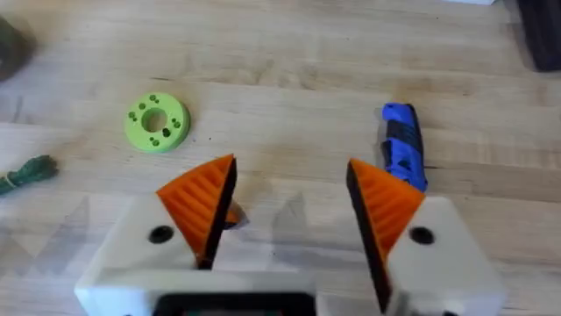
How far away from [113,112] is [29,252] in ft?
0.74

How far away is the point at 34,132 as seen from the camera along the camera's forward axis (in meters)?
0.49

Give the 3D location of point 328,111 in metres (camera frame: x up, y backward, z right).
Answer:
(0.064, -0.480, 0.066)

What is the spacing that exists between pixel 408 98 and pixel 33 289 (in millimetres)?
591

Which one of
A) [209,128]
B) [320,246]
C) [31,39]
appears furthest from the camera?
[31,39]

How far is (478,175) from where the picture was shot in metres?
0.45

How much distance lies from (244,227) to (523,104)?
17.51 inches

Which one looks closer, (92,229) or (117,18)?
(92,229)

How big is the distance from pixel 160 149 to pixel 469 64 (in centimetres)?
47.9

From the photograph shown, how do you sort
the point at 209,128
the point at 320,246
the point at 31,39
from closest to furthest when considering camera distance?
the point at 320,246
the point at 209,128
the point at 31,39

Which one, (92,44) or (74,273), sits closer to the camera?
(74,273)

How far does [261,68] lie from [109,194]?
29.2 cm

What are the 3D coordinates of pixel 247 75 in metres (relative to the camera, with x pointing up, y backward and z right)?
(0.122, -0.499, -0.057)

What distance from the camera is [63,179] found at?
468 mm

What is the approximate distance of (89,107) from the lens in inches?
19.45

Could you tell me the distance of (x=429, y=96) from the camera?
18.93 inches

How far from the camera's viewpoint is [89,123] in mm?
488

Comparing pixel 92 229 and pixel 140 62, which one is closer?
pixel 92 229

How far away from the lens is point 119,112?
49.0 cm

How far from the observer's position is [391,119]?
44.5 centimetres

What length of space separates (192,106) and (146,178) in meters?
0.12

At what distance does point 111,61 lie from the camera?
20.16 inches

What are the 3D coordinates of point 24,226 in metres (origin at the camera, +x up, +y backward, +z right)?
(-0.102, -0.454, -0.368)
